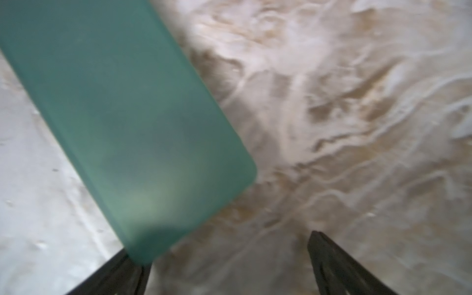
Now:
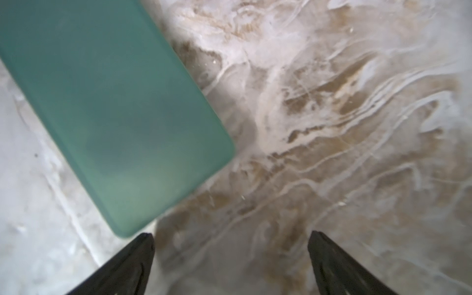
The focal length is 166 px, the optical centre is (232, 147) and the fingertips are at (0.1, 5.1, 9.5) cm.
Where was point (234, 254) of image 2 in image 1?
[260, 269]
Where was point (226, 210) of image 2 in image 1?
[251, 223]
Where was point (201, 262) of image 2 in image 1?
[226, 277]
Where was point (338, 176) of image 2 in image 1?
[366, 186]
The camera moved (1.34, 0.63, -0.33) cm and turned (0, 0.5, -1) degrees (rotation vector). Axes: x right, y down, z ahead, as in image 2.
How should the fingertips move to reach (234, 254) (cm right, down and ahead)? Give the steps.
Match in image 1: (260, 269)
Lens distortion: small
Without the rotation = (260, 269) rotated by (0, -0.5, 1) degrees = (256, 269)
Parallax in x = 256 - 234 = 22 px
Pixels from centre = 256 - 232 = 24 px
Depth = (focal length * move right - pixels from centre * move ahead) / parallax = (166 * 1.34 - 24 * (-0.33)) / 22 = (222.44 - (-7.92)) / 22 = 230.36 / 22 = 10.5 cm
Right of the camera ~ 0.1 cm
Down from the camera ~ 6.4 cm
Offset = (right, down, depth) - fingertips = (0.1, 6.4, 10.5) - (0.1, 5.1, 9.5) = (0.0, 1.3, 1.0) cm
If I closed now, would that point be between the fingertips? maybe
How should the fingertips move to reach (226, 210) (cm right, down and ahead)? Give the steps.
Match in image 1: (251, 223)
Lens distortion: small
Without the rotation = (251, 223) rotated by (0, -0.5, 1) degrees = (248, 223)
Parallax in x = 248 - 226 = 22 px
Pixels from centre = 248 - 232 = 16 px
Depth = (focal length * move right - pixels from centre * move ahead) / parallax = (166 * 1.34 - 16 * (-0.33)) / 22 = (222.44 - (-5.28)) / 22 = 227.72 / 22 = 10.4 cm
Right of the camera ~ -0.4 cm
Down from the camera ~ 3.7 cm
Offset = (right, down, depth) - fingertips = (-0.4, 3.7, 10.4) - (0.1, 5.1, 9.5) = (-0.5, -1.4, 0.9) cm
If I closed now, would that point be between the fingertips? maybe
